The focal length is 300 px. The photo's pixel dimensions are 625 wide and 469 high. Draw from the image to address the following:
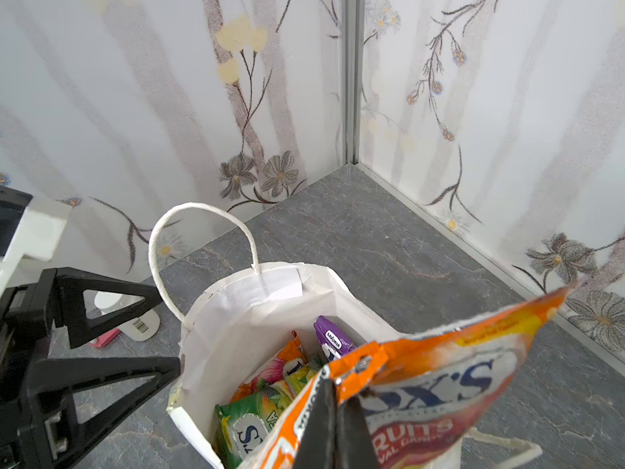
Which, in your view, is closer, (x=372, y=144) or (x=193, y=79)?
(x=193, y=79)

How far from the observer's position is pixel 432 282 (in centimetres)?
55.7

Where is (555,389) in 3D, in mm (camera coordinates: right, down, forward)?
(361, 214, 434)

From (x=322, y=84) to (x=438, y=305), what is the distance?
0.479 meters

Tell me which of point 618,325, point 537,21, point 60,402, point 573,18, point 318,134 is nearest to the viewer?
point 60,402

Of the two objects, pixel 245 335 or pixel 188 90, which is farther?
pixel 188 90

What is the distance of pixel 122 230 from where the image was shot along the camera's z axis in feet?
1.914

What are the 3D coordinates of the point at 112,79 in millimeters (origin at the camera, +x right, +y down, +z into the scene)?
(-278, -204, 443)

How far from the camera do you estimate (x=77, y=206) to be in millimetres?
516

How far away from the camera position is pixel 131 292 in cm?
29.3

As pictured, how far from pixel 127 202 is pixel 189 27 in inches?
11.47

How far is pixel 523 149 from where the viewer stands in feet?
1.479

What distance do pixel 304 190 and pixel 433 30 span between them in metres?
0.396

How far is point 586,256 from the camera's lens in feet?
1.459

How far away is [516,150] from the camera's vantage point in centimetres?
46.1

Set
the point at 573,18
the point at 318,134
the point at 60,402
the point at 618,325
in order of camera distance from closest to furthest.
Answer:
the point at 60,402, the point at 573,18, the point at 618,325, the point at 318,134

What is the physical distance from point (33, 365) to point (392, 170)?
0.671 metres

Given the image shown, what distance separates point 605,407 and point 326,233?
509 mm

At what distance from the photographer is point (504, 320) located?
8.0cm

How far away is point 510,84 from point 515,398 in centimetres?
43.1

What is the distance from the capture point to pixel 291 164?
728 millimetres

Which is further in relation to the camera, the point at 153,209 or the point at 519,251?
the point at 153,209

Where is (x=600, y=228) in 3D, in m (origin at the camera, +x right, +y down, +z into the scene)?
(0.418, -0.008, 0.412)
